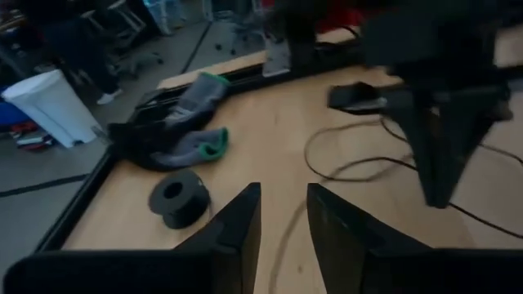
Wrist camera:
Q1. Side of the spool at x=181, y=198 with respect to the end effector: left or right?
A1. Left

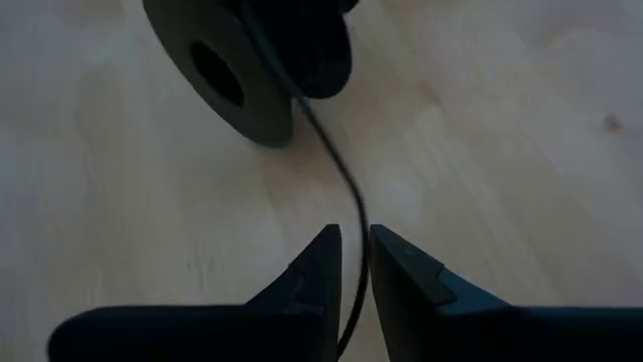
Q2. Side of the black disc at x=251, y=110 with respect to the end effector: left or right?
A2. Left

